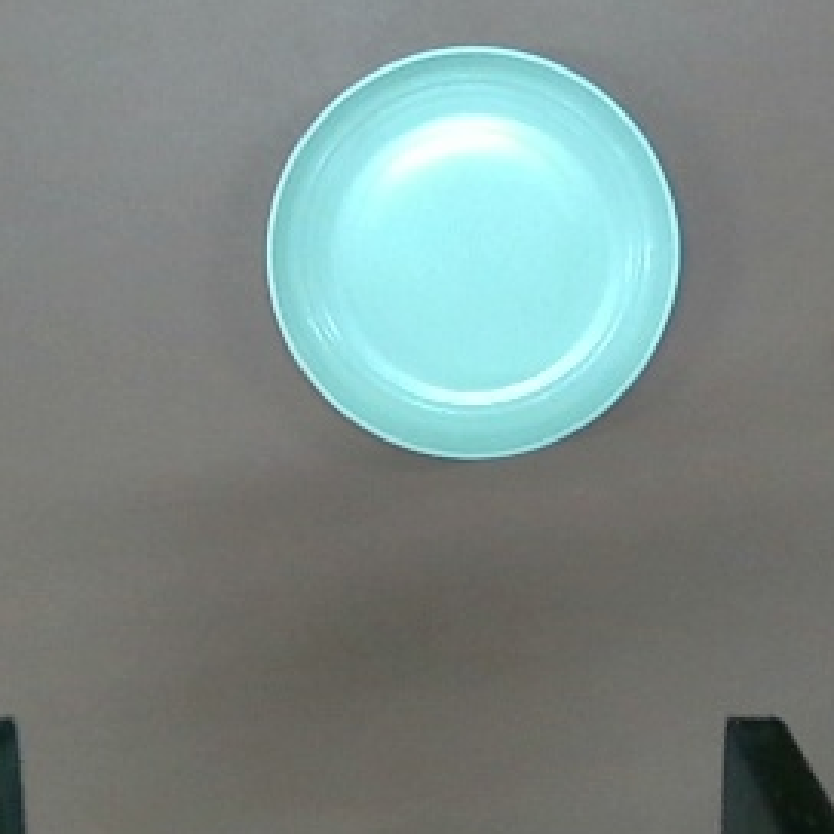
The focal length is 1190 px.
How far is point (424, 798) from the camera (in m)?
0.622
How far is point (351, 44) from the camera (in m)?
0.582
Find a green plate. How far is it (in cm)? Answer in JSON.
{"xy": [473, 249], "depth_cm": 58.8}
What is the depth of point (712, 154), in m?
0.591
